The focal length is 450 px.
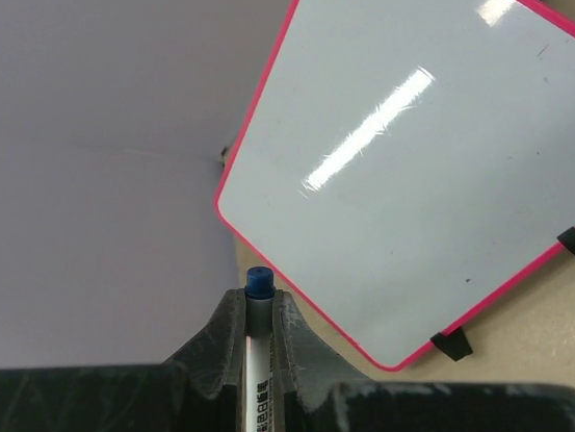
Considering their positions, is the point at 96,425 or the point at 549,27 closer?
the point at 96,425

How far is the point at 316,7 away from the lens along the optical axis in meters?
0.360

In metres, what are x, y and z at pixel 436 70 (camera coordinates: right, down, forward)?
(0.106, -0.104, 0.328)

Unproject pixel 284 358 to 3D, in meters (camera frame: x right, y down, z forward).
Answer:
(-0.001, 0.029, 0.090)

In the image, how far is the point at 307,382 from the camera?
0.075m

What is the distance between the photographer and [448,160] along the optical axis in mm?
350

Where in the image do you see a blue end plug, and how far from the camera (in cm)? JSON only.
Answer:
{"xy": [259, 281], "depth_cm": 13.6}

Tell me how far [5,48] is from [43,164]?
26.1 centimetres

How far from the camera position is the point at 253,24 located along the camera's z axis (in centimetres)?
71.7

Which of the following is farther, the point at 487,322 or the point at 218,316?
the point at 487,322

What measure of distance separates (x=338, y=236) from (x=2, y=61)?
0.624 metres

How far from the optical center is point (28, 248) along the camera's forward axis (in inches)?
31.52

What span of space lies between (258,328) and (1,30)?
744mm

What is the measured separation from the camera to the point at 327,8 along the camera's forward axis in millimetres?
354

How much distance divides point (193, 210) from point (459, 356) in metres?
0.702

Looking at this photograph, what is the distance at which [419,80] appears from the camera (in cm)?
33.8

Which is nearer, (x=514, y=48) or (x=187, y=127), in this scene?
(x=514, y=48)

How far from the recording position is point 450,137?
34.2cm
